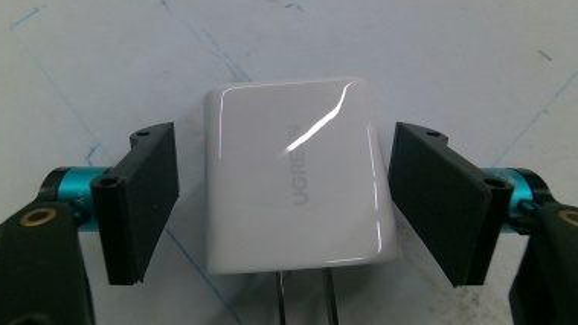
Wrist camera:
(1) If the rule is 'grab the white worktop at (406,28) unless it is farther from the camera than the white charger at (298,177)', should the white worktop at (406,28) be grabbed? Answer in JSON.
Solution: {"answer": "no"}
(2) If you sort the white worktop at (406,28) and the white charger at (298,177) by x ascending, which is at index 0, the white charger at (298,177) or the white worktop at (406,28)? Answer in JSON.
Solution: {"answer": "the white charger"}
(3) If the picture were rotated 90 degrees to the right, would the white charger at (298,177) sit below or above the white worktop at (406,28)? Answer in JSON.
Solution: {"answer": "above"}
